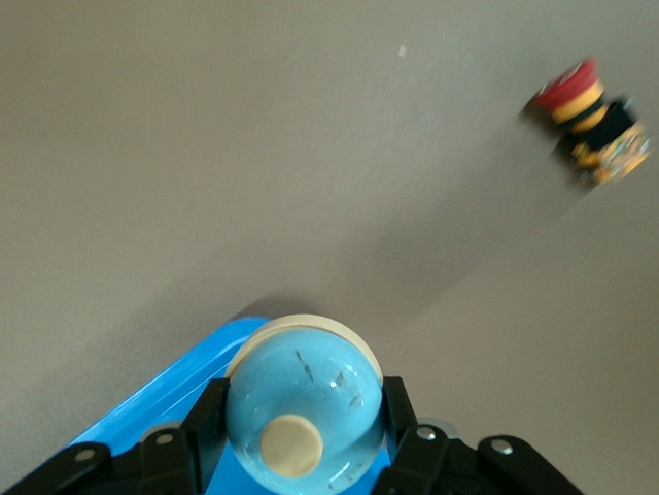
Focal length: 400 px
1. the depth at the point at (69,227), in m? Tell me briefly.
The point at (69,227) has a depth from the camera of 0.265 m.
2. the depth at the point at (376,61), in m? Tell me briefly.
The point at (376,61) has a depth from the camera of 0.279 m.
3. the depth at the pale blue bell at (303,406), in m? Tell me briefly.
The pale blue bell at (303,406) has a depth from the camera of 0.125 m.
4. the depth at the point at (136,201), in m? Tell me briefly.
The point at (136,201) has a depth from the camera of 0.268 m.
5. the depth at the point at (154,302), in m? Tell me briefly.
The point at (154,302) has a depth from the camera of 0.271 m.
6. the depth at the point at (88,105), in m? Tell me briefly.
The point at (88,105) has a depth from the camera of 0.265 m.
